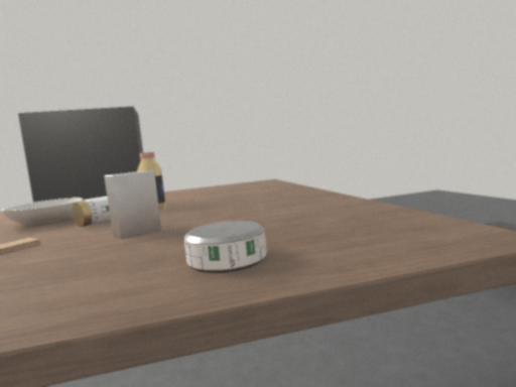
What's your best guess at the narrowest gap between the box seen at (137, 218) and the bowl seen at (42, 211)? 8.5 inches
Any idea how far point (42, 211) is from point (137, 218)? 10.3 inches
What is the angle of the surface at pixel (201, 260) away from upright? 0°
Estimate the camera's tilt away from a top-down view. 83°
